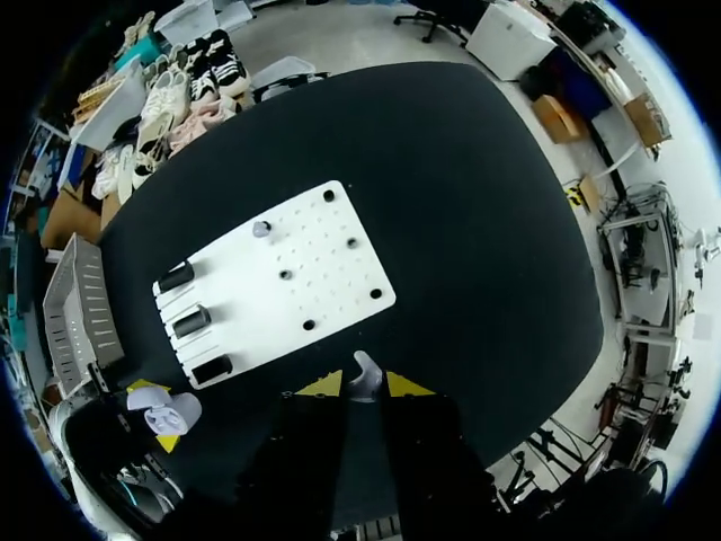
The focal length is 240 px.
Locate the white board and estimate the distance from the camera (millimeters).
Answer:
(326, 283), 256 millimeters

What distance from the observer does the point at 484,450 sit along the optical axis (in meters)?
0.28

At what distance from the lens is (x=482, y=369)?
0.923ft

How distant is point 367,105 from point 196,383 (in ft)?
1.49

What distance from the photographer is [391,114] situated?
0.27 meters

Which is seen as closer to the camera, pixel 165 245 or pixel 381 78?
pixel 165 245

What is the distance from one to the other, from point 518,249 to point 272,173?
13.74 inches

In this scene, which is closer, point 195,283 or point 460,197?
point 195,283

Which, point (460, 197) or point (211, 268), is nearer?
point (211, 268)

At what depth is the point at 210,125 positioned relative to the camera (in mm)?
406

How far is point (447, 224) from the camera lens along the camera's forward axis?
0.28m

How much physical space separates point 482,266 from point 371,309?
6.10 inches

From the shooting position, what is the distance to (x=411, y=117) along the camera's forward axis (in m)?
0.28

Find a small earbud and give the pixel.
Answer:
(363, 371)

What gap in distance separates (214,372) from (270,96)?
1.16m

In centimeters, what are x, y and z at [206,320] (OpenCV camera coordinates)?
(-17.5, 4.2, 21.8)

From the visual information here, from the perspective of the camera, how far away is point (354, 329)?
26.6 cm

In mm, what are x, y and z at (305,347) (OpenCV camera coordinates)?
(-69, 75, 261)

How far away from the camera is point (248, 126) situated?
256 mm
